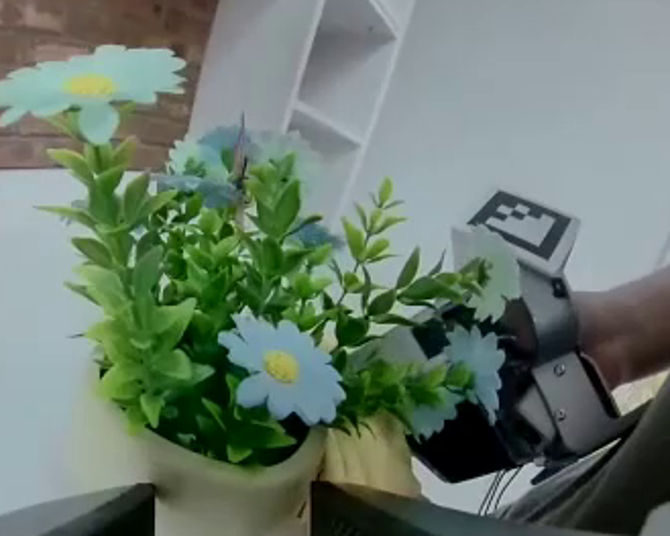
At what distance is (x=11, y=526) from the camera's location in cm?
2.3

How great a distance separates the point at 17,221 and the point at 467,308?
574 millimetres

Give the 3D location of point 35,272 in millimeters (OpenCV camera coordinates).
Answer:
(-322, -13, 239)

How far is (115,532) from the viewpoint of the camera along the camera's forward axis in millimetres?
42

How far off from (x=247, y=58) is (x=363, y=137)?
0.985 ft

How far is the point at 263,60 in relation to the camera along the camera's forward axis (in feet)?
1.534

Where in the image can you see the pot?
[225,479]

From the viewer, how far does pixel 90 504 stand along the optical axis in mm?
44

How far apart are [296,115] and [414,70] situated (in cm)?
41.1

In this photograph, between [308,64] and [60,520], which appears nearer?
[60,520]

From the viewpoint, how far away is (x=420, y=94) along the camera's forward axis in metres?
0.739

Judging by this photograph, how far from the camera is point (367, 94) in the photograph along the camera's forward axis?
0.680 m

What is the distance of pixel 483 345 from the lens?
0.157m

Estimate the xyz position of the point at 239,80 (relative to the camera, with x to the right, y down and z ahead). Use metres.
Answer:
(-0.143, -0.329, 0.494)

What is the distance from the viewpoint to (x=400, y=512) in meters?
0.062

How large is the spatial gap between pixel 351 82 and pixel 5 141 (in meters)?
0.689
